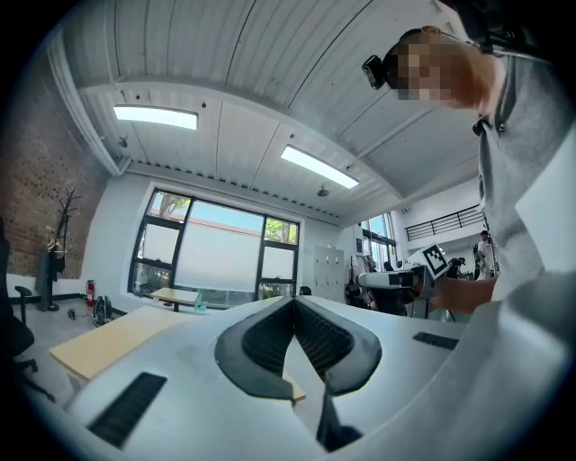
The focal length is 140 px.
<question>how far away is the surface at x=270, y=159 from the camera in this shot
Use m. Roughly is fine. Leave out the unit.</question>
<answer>2.01</answer>
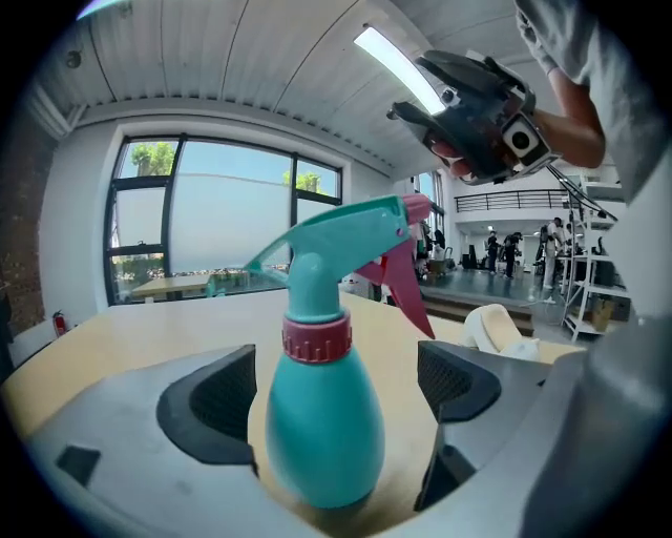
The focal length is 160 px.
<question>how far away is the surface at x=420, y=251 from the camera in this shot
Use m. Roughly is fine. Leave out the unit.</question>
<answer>3.41</answer>
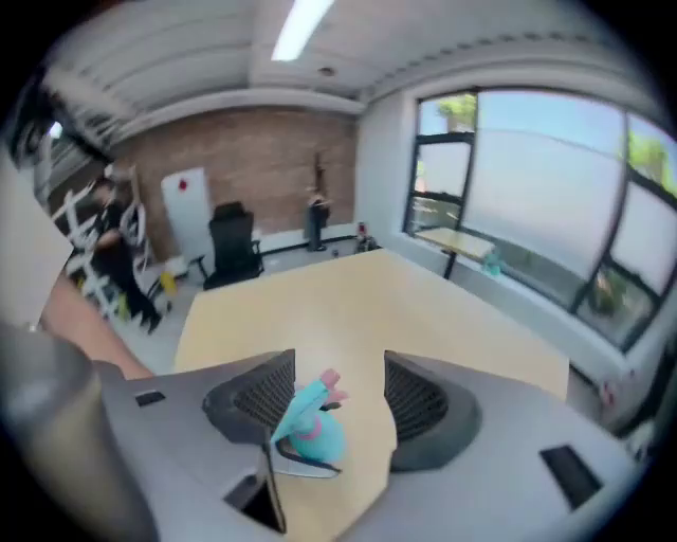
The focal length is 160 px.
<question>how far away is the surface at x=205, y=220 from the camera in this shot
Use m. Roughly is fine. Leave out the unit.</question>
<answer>1.65</answer>
